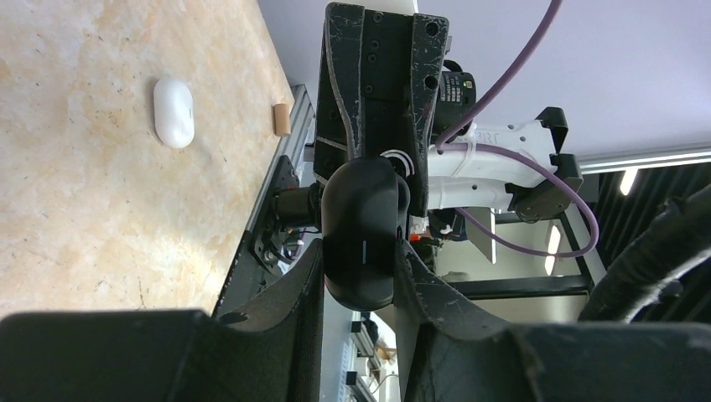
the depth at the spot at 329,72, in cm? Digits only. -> 19.8
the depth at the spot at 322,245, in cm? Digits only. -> 13.8
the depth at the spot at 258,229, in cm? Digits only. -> 49.8
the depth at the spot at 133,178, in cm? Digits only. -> 30.8
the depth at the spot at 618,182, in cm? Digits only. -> 331.7
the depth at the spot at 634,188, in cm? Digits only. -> 316.6
